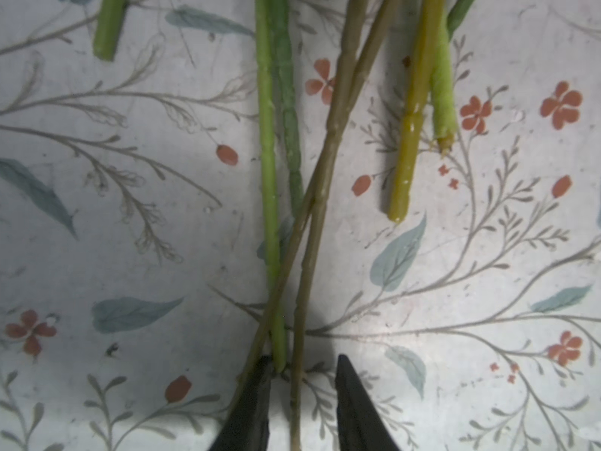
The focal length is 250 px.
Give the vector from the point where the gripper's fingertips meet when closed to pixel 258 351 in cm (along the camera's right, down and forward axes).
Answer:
(-1.6, -0.6, 0.0)

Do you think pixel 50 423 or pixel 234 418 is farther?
pixel 50 423

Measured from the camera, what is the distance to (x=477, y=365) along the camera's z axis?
107mm

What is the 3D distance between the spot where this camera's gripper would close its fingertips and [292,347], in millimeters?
8

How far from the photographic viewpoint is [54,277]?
0.088 m

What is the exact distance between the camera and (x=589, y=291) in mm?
107

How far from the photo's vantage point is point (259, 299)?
9.5cm

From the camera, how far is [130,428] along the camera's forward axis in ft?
0.317

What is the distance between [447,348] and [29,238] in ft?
0.524

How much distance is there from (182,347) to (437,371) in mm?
103

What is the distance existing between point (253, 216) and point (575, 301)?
5.50 inches

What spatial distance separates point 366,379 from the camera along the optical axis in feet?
0.338

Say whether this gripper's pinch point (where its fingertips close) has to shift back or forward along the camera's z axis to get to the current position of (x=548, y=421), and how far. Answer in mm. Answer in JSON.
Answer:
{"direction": "forward", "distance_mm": 18}

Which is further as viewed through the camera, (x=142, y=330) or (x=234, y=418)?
(x=142, y=330)

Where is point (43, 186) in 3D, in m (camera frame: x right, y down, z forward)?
(-0.085, -0.012, 0.084)

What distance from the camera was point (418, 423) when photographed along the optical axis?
0.107m

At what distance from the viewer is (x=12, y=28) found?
78 millimetres

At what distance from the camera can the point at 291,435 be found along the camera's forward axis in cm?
10.2

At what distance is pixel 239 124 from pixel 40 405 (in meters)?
0.120

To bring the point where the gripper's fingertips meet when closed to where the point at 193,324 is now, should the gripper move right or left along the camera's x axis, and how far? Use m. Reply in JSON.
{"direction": "left", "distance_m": 0.040}

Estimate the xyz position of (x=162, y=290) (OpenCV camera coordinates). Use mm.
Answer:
(-50, 22, 91)

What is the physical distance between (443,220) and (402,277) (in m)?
0.026

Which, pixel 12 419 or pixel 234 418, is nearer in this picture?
pixel 234 418

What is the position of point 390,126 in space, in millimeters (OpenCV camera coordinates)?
(33, -34, 92)
